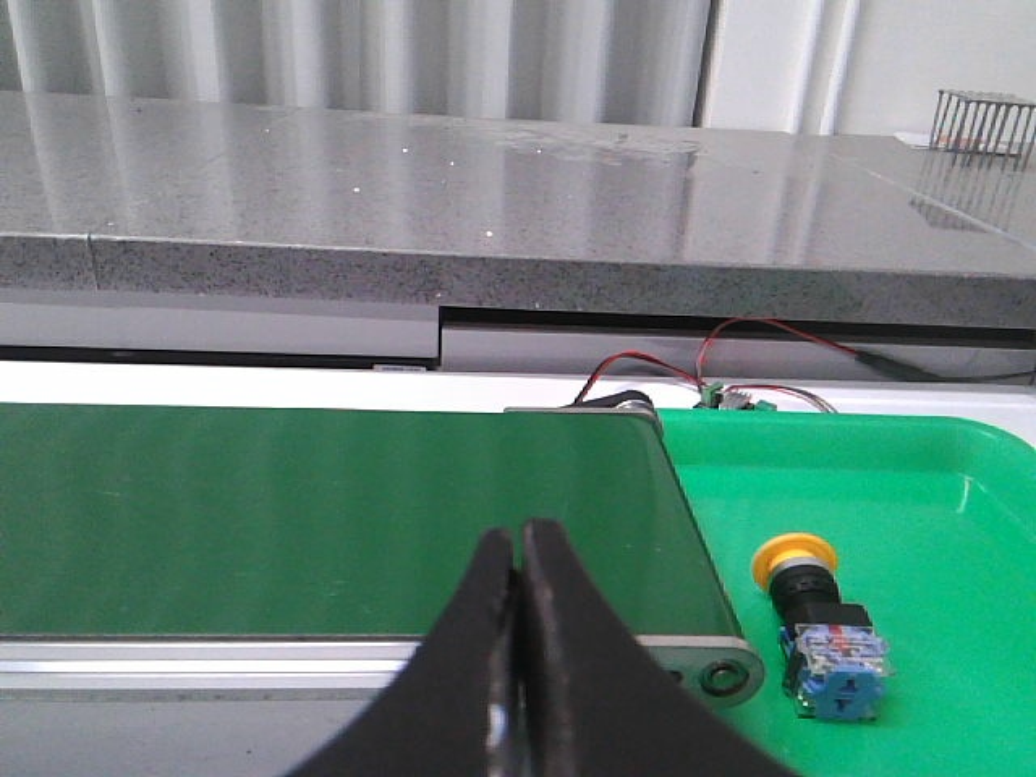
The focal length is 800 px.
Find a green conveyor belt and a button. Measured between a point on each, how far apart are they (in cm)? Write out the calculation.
Green conveyor belt: pixel (326, 504), depth ≈ 31.8 cm
Button: pixel (818, 622), depth ≈ 32.6 cm
Gap in the image plane ≈ 20.4 cm
Depth gap = 32.6 - 31.8 = 0.8 cm
Straight-line distance = √(gap in the image plane² + depth gap²) = √(20.4² + 0.8²) = 20.4 cm
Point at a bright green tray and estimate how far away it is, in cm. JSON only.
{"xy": [939, 488], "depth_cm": 47.0}
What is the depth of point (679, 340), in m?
0.573
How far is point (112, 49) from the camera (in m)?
1.045
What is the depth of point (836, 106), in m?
1.113
